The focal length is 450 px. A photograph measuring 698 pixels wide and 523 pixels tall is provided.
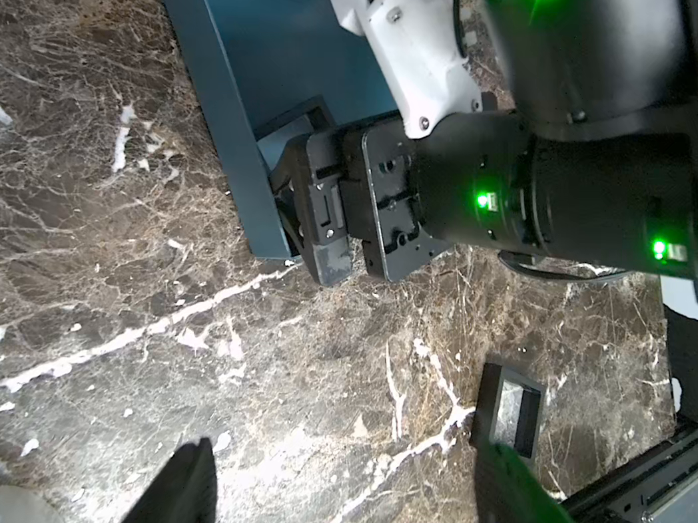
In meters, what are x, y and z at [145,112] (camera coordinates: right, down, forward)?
(-0.124, -0.086, 0.268)

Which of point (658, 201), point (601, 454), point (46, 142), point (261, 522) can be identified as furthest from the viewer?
point (601, 454)

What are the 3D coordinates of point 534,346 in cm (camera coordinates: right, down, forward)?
(19.1, 7.9, 46.9)

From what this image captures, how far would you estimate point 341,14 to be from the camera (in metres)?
0.203

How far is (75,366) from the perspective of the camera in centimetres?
25.0

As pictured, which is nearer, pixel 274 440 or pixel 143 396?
pixel 143 396

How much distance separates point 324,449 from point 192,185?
19.3 centimetres

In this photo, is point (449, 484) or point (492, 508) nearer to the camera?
point (492, 508)

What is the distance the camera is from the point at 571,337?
506 mm

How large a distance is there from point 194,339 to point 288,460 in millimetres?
102

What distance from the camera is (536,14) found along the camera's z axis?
0.106 meters

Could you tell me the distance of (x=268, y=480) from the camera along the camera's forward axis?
31.0 centimetres

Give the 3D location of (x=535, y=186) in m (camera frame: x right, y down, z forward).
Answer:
(0.065, -0.025, 0.152)

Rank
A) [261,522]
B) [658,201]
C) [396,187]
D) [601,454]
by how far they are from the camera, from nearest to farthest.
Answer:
[658,201] → [396,187] → [261,522] → [601,454]

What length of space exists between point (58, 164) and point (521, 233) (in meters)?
0.240

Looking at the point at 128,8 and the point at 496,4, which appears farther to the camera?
the point at 128,8

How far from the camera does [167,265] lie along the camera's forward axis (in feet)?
0.904

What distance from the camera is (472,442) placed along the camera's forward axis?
412 mm

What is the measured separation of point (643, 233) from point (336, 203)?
0.398 feet

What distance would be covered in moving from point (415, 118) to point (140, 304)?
0.188 m

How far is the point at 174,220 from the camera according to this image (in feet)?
0.909

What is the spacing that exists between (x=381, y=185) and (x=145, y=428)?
0.630ft

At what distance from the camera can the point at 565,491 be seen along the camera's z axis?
0.489 m
